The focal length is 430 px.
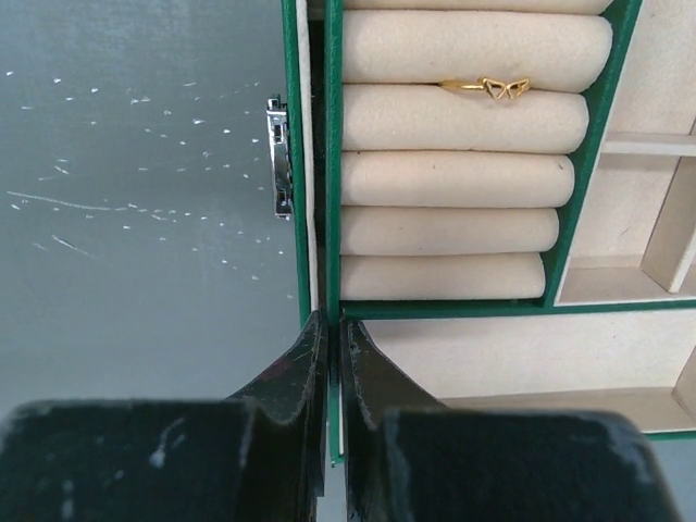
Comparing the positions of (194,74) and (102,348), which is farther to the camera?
(102,348)

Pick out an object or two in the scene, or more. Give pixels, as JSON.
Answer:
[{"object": "gold ring", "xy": [485, 87]}, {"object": "cream ring rolls", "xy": [461, 179]}]

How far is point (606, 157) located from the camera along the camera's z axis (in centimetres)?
12.7

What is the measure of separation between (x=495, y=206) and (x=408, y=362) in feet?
0.229

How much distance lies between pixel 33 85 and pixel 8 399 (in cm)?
17.4

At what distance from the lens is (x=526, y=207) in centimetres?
11.9

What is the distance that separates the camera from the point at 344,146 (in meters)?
0.106

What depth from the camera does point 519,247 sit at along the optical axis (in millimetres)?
122

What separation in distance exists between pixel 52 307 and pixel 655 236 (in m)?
0.257

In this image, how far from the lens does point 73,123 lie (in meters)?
0.166

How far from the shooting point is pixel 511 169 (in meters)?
0.111

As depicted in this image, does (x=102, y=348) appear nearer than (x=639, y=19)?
No

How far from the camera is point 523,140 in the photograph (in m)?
0.107

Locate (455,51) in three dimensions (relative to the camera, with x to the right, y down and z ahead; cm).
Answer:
(2.4, -4.8, 9.6)

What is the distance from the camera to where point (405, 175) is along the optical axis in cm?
10.9

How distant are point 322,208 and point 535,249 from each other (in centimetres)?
6.4

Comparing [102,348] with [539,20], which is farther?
[102,348]

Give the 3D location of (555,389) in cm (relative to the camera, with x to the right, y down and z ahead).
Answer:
(8.4, 5.1, 17.2)
